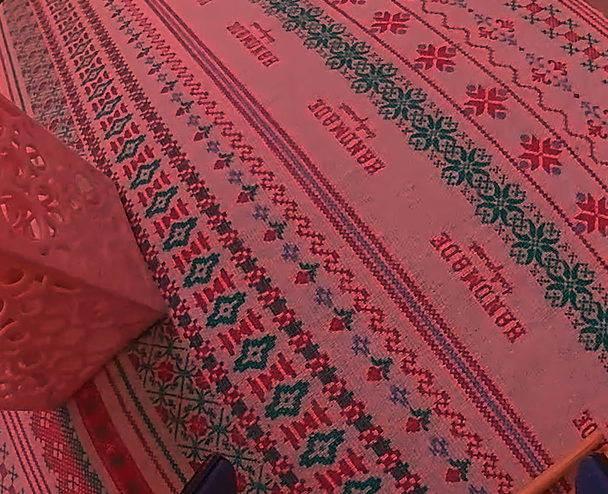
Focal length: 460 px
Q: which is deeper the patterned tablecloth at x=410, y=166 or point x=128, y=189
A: point x=128, y=189
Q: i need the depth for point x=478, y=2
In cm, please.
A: 17.2 cm
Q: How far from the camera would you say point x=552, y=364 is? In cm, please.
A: 11.8 cm
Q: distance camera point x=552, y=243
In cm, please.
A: 13.0 cm
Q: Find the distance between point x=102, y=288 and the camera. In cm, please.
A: 12.1 cm
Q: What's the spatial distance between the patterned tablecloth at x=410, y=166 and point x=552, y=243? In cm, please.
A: 5.4 cm
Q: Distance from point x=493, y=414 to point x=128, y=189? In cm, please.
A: 16.1 cm
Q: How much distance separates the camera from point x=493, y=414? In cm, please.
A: 11.8 cm
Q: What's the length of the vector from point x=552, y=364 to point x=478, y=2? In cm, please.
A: 15.5 cm
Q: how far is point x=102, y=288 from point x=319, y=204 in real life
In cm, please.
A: 7.5 cm
